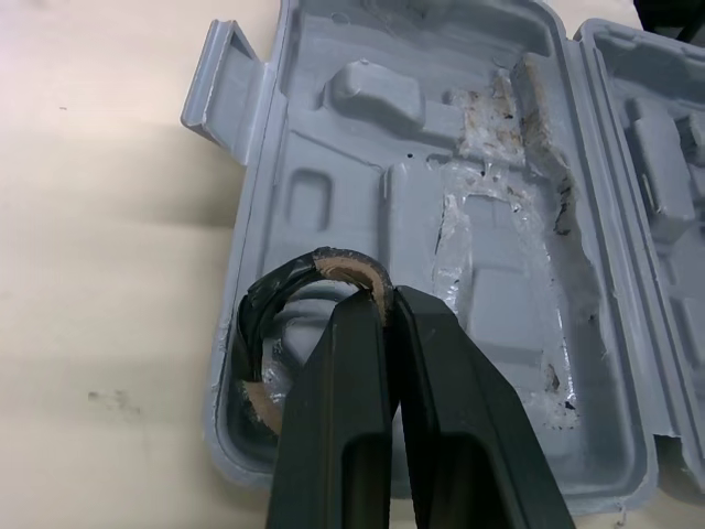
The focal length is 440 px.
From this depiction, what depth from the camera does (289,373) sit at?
0.108 meters

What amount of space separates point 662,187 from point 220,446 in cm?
17.8

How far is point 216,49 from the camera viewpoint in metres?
0.120

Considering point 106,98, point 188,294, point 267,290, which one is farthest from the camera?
point 106,98

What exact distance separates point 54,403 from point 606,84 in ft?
0.724

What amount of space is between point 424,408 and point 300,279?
1.70 inches

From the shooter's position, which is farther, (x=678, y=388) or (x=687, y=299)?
(x=687, y=299)

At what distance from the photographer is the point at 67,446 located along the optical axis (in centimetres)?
10.2

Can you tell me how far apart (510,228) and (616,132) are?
0.212 ft

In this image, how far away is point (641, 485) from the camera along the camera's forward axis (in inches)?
4.29

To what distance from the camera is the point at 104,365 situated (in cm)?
11.0

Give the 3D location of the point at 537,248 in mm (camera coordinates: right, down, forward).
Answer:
(65, -7, 147)

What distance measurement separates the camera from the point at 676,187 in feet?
0.537

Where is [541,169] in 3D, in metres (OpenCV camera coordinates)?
(0.074, -0.037, 0.163)

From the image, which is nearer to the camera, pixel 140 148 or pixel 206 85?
pixel 206 85

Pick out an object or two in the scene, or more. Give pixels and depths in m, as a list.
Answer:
- black tape roll [275, 303]: 0.096 m

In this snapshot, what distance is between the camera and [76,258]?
120 millimetres

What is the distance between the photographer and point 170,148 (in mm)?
139
